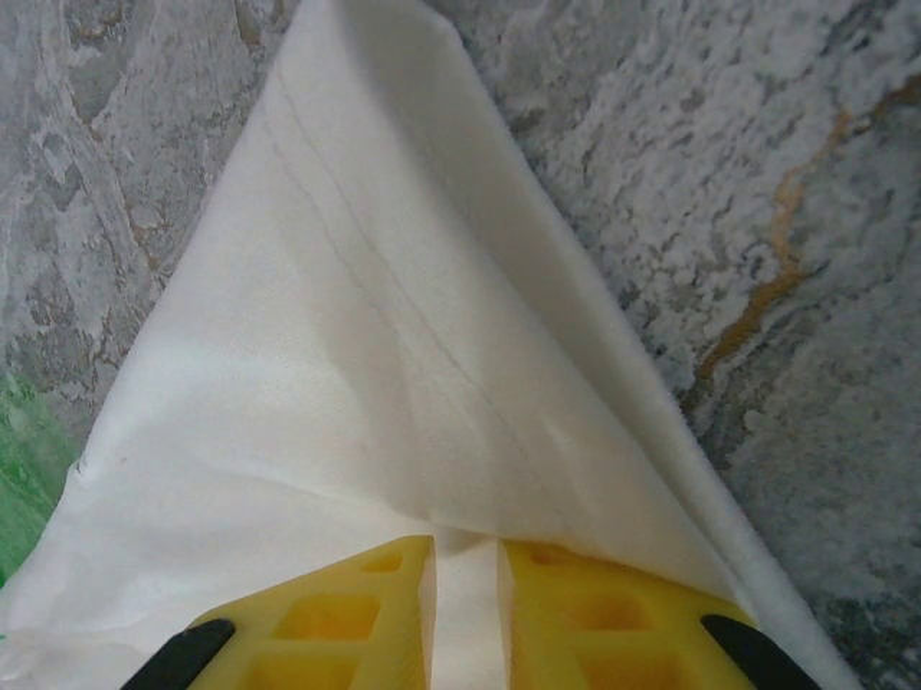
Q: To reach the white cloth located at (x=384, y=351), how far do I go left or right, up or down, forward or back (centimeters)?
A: Shift 1.4 cm to the left, 3.2 cm up and 1.3 cm forward.
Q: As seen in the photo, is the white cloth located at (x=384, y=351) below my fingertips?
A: No.
